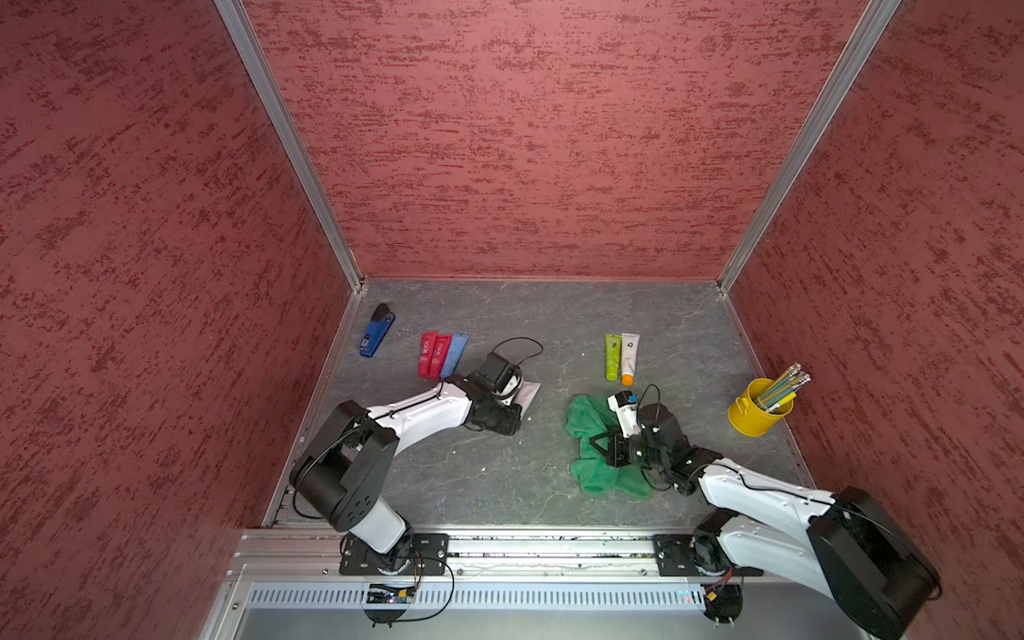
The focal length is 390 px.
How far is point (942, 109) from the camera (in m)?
0.62
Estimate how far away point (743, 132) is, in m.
0.90
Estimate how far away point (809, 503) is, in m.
0.48
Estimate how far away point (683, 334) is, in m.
1.11
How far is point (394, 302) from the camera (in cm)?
117.6
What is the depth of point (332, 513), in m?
0.44
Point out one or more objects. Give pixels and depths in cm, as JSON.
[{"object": "white tube orange cap", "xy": [630, 341], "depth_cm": 106.9}, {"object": "blue stapler", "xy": [382, 320], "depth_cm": 112.5}, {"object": "pencils in cup", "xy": [783, 390], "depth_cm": 84.0}, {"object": "yellow cup", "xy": [745, 416], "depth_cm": 86.9}]
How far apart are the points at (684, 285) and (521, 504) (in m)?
0.82
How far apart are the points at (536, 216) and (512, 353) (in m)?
0.39
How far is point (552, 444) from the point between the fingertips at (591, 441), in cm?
9.2
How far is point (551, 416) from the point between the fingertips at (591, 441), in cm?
12.0
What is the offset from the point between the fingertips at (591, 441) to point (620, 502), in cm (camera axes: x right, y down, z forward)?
5.3, 11.5, -4.6
